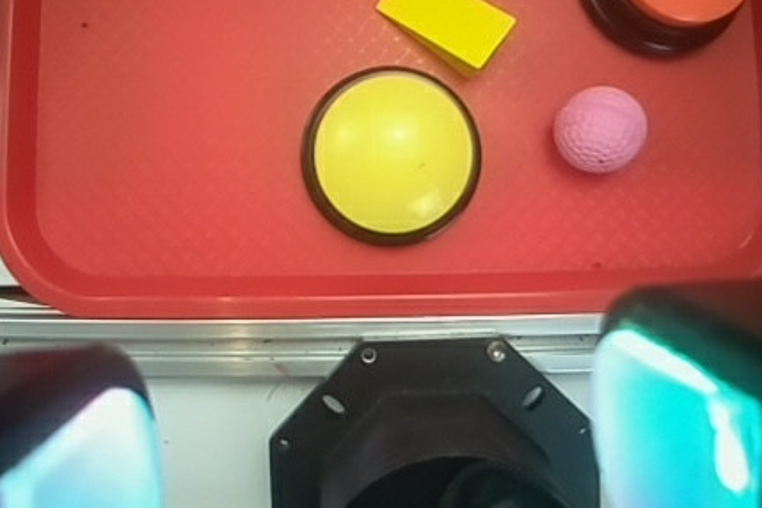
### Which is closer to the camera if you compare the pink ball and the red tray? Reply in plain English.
Of the pink ball and the red tray, the camera is closer to the pink ball.

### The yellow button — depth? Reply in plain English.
From the lens, the yellow button is about 0.256 m away.

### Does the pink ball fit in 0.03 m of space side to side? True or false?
false

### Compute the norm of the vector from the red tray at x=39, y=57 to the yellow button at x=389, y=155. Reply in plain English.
The red tray and the yellow button are 0.192 m apart.

